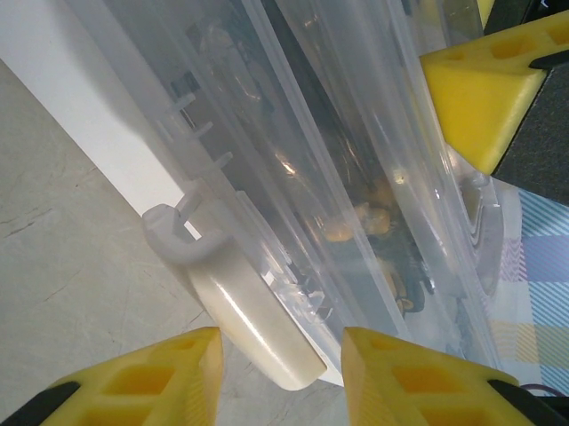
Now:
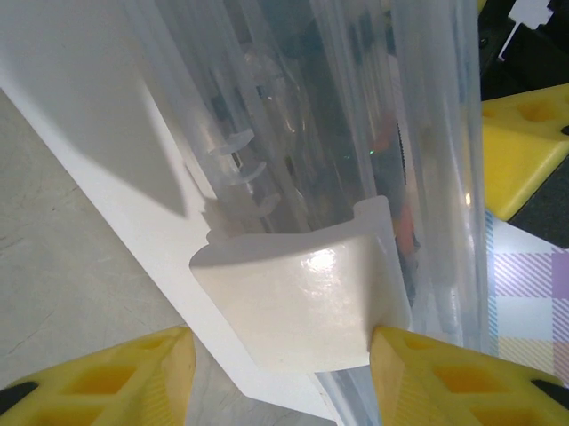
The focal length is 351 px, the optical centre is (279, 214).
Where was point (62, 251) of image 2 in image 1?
[85, 221]
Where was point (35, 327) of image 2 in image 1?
[65, 282]
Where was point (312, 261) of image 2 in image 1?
moved
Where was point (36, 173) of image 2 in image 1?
[60, 156]
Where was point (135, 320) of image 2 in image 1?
[155, 284]
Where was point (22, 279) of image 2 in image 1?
[52, 242]
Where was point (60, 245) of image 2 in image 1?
[84, 215]
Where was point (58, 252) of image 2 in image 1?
[82, 221]
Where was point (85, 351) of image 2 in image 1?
[110, 306]
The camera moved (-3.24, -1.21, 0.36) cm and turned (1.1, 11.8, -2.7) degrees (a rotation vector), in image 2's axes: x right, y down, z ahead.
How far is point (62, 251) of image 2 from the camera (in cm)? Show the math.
In image 1: (85, 221)
Lens distortion: small
With the camera's turn undone = (85, 221) rotated by (-1.1, -11.8, 2.7) degrees = (-24, 217)
Disparity in x = -24 − 62 = -86 px
Pixels from centre = -24 − 279 = -303 px
Depth = (focal length × move right − pixels from centre × move ahead) / disparity = (351 × (-3.24) − (-303) × 0.36) / (-86) = (-1137.24 − (-109.08)) / (-86) = -1028.16 / (-86) = 12.0 cm
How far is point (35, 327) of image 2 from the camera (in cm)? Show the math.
In image 1: (65, 282)
Lens distortion: small
With the camera's turn undone = (65, 282) rotated by (-1.1, -11.8, 2.7) degrees = (-55, 288)
Disparity in x = -55 − 35 = -90 px
Pixels from centre = -55 − 279 = -334 px
Depth = (focal length × move right − pixels from centre × move ahead) / disparity = (351 × (-3.24) − (-334) × 0.36) / (-90) = (-1137.24 − (-120.24)) / (-90) = -1017 / (-90) = 11.3 cm
